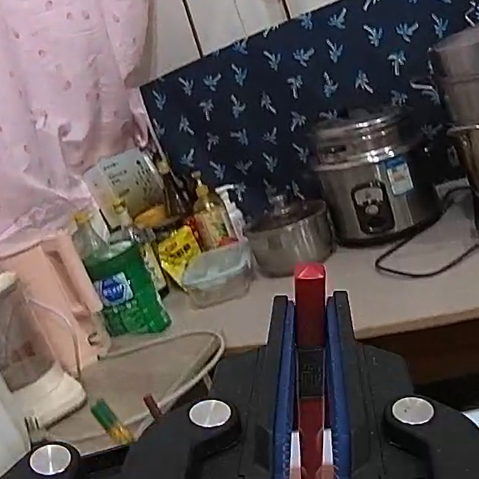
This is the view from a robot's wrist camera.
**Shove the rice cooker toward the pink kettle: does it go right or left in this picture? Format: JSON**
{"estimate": "left"}

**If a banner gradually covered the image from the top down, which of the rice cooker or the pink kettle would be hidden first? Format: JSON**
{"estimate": "the rice cooker"}

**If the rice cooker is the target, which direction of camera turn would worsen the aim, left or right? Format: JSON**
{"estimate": "left"}

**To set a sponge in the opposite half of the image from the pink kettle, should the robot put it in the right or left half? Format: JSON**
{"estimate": "right"}

